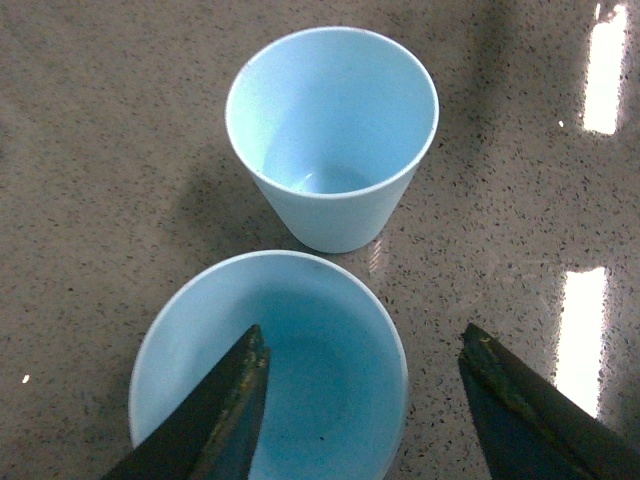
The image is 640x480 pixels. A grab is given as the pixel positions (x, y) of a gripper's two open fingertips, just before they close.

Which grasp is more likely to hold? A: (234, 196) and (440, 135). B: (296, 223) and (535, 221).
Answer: A

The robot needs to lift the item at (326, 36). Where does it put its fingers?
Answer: [[227, 161], [439, 149]]

